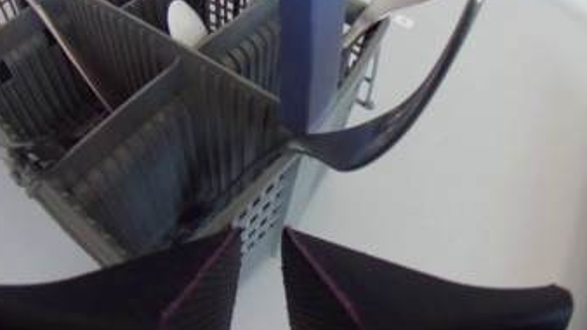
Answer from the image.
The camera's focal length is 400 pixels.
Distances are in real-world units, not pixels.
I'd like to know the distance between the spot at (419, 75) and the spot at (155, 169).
The 3D distance between the spot at (419, 75) and the spot at (155, 169) comes to 24.7 cm.
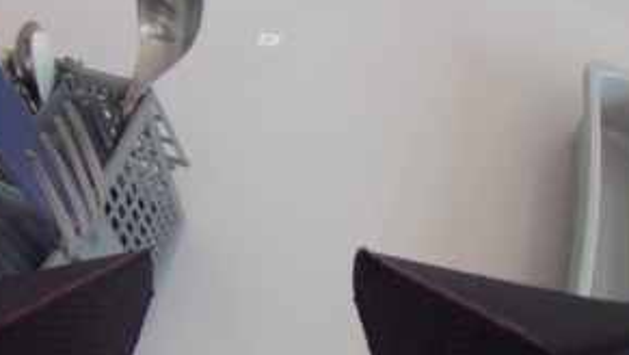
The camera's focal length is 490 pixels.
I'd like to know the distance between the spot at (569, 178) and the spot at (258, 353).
The 3D distance between the spot at (569, 178) and the spot at (258, 353) comes to 25.5 cm.
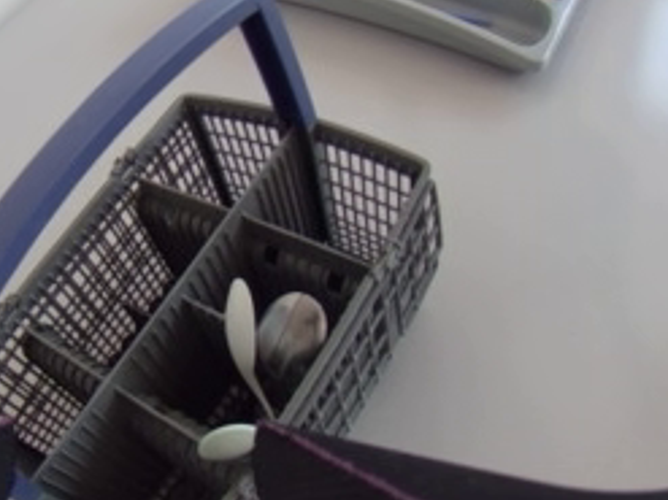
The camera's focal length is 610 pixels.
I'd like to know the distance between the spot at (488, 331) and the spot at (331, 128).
The 3D distance between the spot at (488, 331) and the spot at (331, 128) comes to 15.6 cm.
